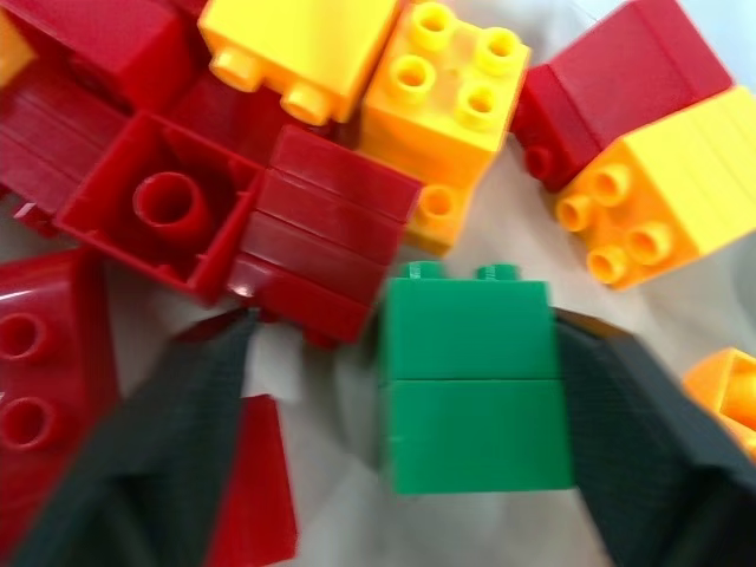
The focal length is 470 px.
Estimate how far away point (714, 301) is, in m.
0.124
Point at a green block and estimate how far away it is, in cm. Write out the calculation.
Position in the image: (470, 436)
Edges: (476, 381), (479, 491)
Span in pixels = √((479 − 476)² + (491 − 381)²) = 110 px
Real span ≈ 1.9 cm
Depth = focal length × real span ÷ span in pixels = 470 × 1.9 ÷ 110 = 8.1 cm
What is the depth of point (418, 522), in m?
0.098
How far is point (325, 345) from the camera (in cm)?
10.4
